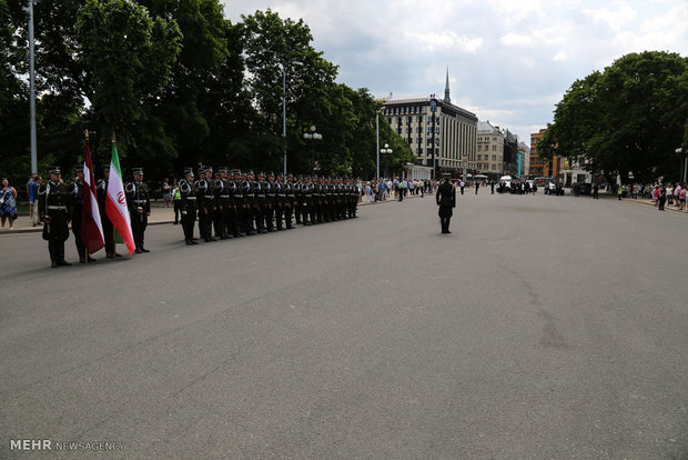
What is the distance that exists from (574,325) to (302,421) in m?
3.93

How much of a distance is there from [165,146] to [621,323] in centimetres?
2849

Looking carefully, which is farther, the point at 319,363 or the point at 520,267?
the point at 520,267

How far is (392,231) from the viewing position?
17.9 m

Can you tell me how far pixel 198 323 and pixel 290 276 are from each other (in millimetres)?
3234

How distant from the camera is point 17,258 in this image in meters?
11.4

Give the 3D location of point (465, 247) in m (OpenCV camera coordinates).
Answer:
(3.16, 0.45, 13.53)

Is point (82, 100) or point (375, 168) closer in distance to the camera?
point (82, 100)

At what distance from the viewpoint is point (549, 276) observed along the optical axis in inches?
371

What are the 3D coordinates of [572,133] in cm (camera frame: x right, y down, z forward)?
(2904, -1222, 6631)

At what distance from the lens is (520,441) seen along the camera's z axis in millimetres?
3354

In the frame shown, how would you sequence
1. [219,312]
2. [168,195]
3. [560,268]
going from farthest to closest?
1. [168,195]
2. [560,268]
3. [219,312]

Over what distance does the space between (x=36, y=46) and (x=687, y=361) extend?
3729 cm

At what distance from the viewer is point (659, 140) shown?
55719 mm

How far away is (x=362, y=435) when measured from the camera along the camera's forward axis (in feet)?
11.2

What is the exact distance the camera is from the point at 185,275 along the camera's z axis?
927 centimetres

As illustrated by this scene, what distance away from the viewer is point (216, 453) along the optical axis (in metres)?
3.18

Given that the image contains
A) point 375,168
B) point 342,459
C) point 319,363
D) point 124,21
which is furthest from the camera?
point 375,168

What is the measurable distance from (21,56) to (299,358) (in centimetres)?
3248

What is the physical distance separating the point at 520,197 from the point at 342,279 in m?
52.2

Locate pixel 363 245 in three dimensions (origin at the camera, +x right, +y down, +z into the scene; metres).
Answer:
(0.52, 0.40, 13.93)

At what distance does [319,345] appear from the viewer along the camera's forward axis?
5.26 metres

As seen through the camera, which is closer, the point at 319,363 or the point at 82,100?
the point at 319,363
